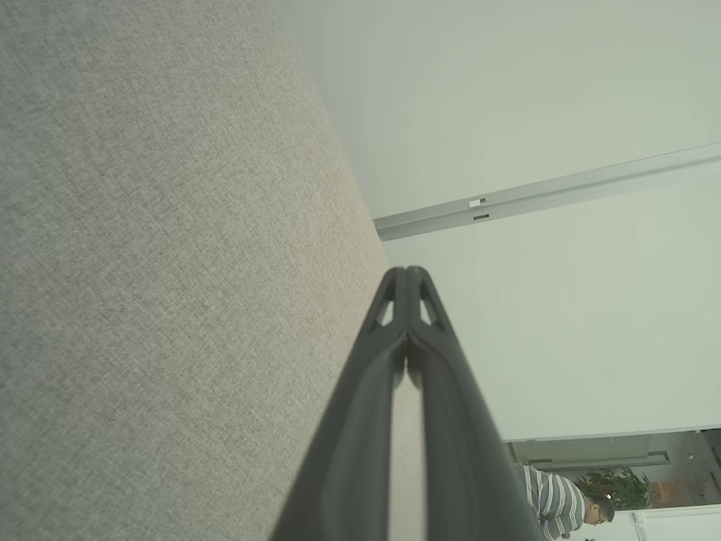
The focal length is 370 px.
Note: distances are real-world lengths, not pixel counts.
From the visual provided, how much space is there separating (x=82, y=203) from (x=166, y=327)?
0.060 m

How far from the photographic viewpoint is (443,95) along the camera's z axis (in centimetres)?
62.3

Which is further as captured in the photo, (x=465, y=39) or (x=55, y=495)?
(x=465, y=39)

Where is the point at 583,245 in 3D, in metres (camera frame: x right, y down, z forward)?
(0.487, -0.055, 0.752)

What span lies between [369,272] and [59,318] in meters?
0.288

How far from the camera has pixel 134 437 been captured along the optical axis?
0.152 m

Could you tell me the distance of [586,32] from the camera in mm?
520

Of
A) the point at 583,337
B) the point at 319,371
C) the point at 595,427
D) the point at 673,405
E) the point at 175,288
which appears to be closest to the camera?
the point at 175,288

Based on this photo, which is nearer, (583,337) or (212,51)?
(212,51)

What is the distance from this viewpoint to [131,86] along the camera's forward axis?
0.562 ft

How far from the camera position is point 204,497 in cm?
17.5

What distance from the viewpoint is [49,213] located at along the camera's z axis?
0.135 metres

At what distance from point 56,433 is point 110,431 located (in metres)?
0.018

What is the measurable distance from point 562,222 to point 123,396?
2.598 feet

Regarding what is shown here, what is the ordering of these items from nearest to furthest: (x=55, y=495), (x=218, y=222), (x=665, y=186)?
(x=55, y=495) → (x=218, y=222) → (x=665, y=186)

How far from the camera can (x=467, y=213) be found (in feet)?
2.495

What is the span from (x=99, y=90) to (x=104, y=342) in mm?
104

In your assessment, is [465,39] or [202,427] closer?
[202,427]

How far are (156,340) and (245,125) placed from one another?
0.149m

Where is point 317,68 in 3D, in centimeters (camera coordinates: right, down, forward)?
(-7.5, -35.6, 63.5)

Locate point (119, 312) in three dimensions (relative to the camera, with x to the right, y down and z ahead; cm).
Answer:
(-9.5, 1.6, 15.2)

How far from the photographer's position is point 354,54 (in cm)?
61.0

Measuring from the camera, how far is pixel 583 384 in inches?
40.04
